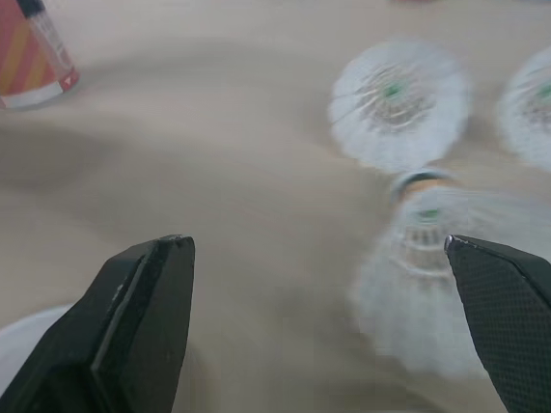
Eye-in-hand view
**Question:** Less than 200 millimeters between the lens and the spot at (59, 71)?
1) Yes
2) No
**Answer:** 2

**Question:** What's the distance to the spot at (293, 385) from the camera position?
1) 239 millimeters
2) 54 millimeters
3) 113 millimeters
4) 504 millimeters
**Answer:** 3

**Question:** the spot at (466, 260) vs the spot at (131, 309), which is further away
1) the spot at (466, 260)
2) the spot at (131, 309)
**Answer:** 1

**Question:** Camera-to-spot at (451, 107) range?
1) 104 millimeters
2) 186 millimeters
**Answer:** 2

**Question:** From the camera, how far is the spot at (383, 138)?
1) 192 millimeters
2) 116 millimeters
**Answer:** 1

